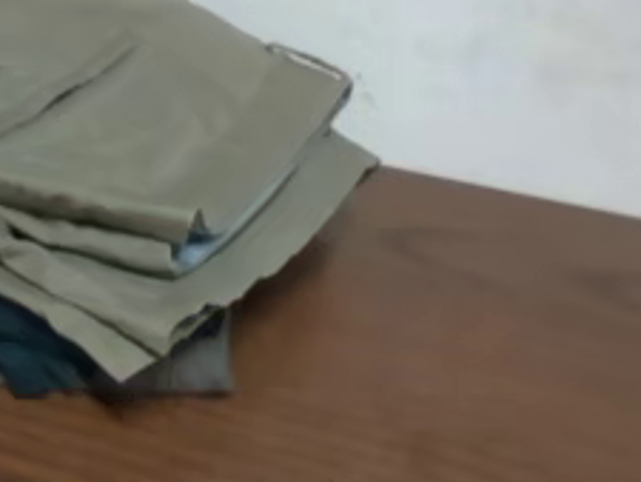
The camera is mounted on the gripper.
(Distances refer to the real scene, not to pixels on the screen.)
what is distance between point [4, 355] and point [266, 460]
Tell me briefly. ~0.111m
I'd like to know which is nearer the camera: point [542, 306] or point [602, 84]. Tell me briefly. That's point [542, 306].
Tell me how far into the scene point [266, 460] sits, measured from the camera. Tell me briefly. 0.359m, roughly.
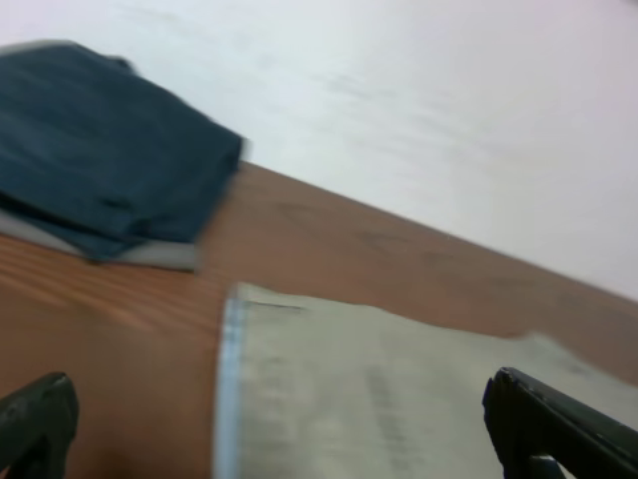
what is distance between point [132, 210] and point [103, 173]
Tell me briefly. ~0.040m
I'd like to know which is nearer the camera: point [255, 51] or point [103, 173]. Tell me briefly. That's point [103, 173].
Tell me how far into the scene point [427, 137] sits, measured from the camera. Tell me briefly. 0.592m, roughly.
